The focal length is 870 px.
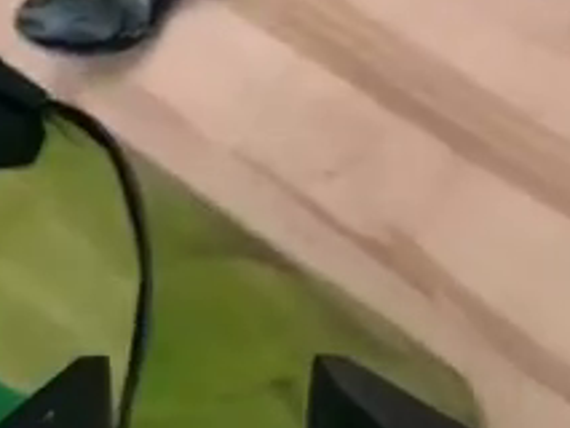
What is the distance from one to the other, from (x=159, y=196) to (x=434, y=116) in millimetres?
185

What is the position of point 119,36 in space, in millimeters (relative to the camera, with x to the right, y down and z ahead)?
(-70, -74, 359)

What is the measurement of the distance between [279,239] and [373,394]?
0.236 meters

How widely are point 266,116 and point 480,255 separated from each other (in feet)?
0.319

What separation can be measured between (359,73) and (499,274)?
0.091 metres

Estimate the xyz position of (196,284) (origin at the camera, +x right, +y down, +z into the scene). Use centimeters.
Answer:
(-1.6, 1.2, 14.9)

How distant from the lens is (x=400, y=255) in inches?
12.32

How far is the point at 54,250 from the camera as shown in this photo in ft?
0.548

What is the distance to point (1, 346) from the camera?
0.550 ft

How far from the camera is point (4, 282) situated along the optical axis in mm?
168

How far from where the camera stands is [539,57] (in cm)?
31.4

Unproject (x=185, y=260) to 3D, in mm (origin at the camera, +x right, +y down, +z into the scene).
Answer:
(-18, 8, 149)

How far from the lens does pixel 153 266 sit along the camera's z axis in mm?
142

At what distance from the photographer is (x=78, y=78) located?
381mm

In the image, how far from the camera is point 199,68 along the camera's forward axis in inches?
14.17

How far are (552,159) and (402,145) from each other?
5.0cm

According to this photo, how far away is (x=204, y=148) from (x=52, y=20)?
8.7 cm

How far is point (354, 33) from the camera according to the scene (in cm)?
34.0
